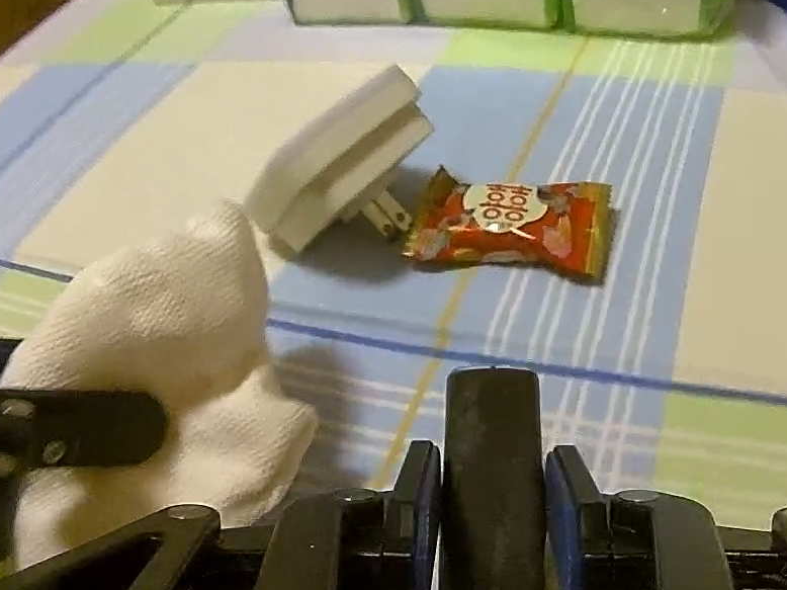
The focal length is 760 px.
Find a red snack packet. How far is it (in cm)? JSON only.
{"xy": [552, 227], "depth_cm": 26.0}
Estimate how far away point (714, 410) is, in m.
0.218
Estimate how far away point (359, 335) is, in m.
0.252
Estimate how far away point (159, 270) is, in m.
0.171
